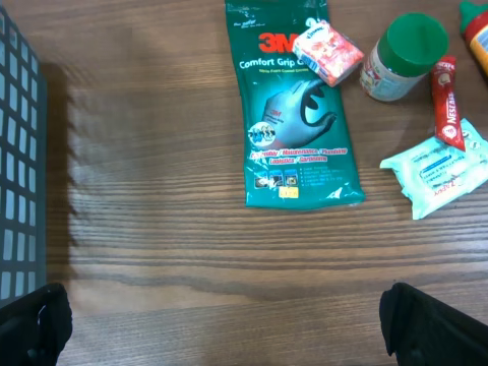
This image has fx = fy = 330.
The width of the jar is 6.2 cm.
Measured from the camera, the jar is 34.6 cm away.
From the lens, the red stick-shaped coffee sachet is about 41.4 cm away.
